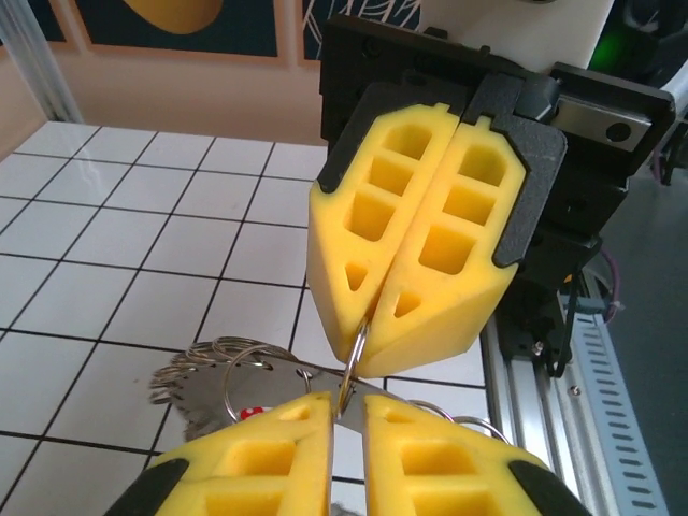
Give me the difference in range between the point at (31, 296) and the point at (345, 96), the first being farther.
roughly 338 mm
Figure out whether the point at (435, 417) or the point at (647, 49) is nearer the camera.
the point at (435, 417)
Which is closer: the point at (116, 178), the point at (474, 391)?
the point at (474, 391)
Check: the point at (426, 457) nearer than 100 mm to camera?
yes
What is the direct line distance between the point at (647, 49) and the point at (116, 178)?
roughly 638 mm
